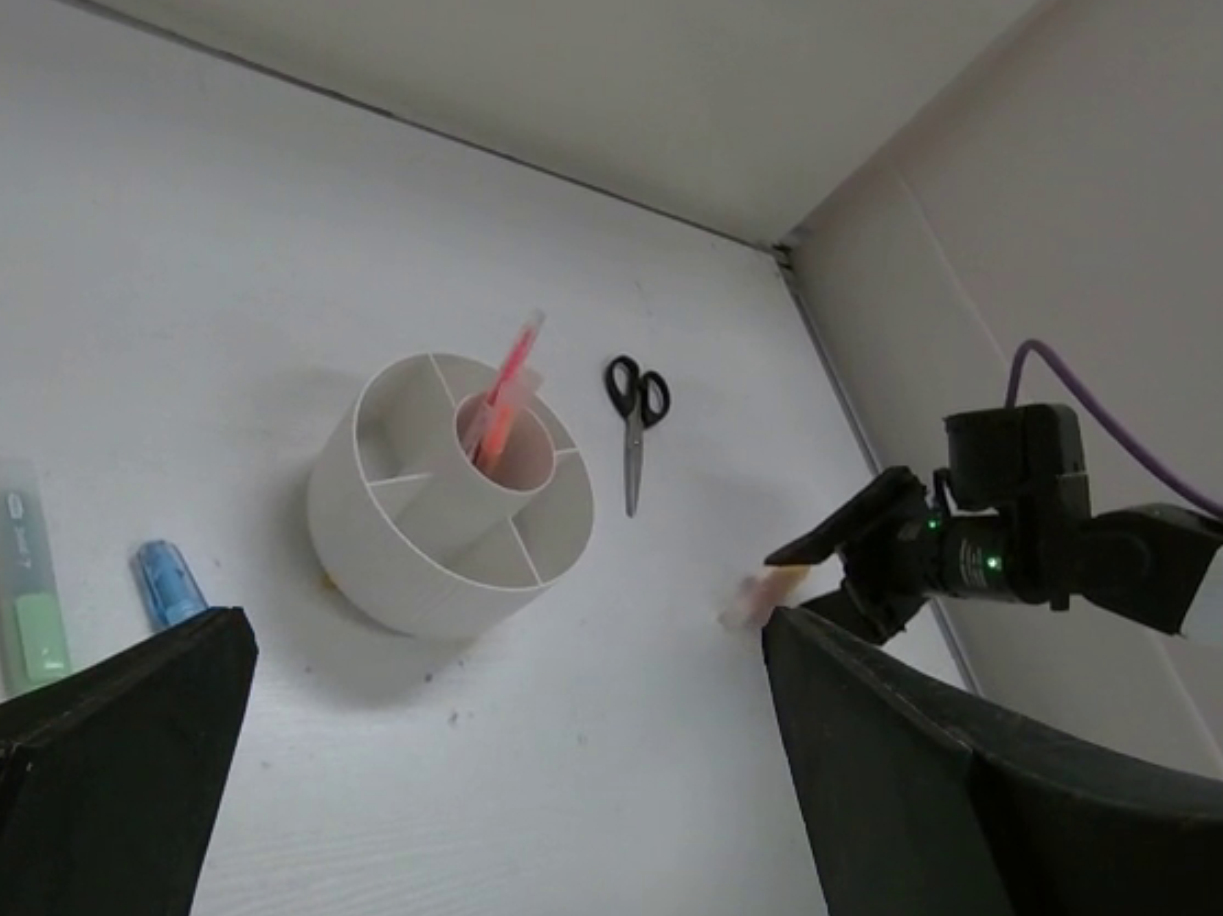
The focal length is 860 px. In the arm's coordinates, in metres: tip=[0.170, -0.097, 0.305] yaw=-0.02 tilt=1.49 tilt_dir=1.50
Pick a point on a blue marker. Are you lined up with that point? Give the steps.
Blue marker: pixel (172, 594)
Where the gripper would land if lowered straight down: (155, 905)
Offset right in the image ≈ -0.027 m
Offset up in the image ≈ 0.136 m
Image right, in the arm's axes = (cos(yaw), sin(yaw)) = (cos(-0.02), sin(-0.02)) = (1.000, -0.020)
Image up, in the arm's axes = (-sin(yaw), cos(yaw)) = (0.020, 1.000)
Move = offset right × image right + offset up × image up = -0.027 × (1.000, -0.020) + 0.136 × (0.020, 1.000) = (-0.024, 0.137) m
New position = tip + move = (0.170, -0.097) + (-0.024, 0.137) = (0.146, 0.040) m
Length of the move = √((-0.024)² + 0.137²) = 0.139 m
Lined up (within 0.02 m)? 0.139 ≥ 0.02, so no
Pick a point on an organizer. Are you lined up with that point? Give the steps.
Organizer: pixel (427, 506)
Where the gripper would land if lowered straight down: (155, 905)
Offset right in the image ≈ 0.077 m
Offset up in the image ≈ 0.191 m
Image right, in the arm's axes = (cos(yaw), sin(yaw)) = (cos(-0.02), sin(-0.02)) = (1.000, -0.020)
Image up, in the arm's axes = (-sin(yaw), cos(yaw)) = (0.020, 1.000)
Move = offset right × image right + offset up × image up = 0.077 × (1.000, -0.020) + 0.191 × (0.020, 1.000) = (0.081, 0.189) m
New position = tip + move = (0.170, -0.097) + (0.081, 0.189) = (0.251, 0.092) m
Length of the move = √(0.081² + 0.189²) = 0.206 m
Lined up (within 0.02 m)? 0.206 ≥ 0.02, so no
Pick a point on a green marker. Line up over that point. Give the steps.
Green marker: pixel (16, 530)
Where the gripper would land if lowered straight down: (155, 905)
Offset right in the image ≈ -0.099 m
Offset up in the image ≈ 0.149 m
Image right, in the arm's axes = (cos(yaw), sin(yaw)) = (cos(-0.02), sin(-0.02)) = (1.000, -0.020)
Image up, in the arm's axes = (-sin(yaw), cos(yaw)) = (0.020, 1.000)
Move = offset right × image right + offset up × image up = -0.099 × (1.000, -0.020) + 0.149 × (0.020, 1.000) = (-0.096, 0.151) m
New position = tip + move = (0.170, -0.097) + (-0.096, 0.151) = (0.074, 0.054) m
Length of the move = √((-0.096)² + 0.151²) = 0.179 m
Lined up already (within 0.02 m)? 0.179 ≥ 0.02, so no
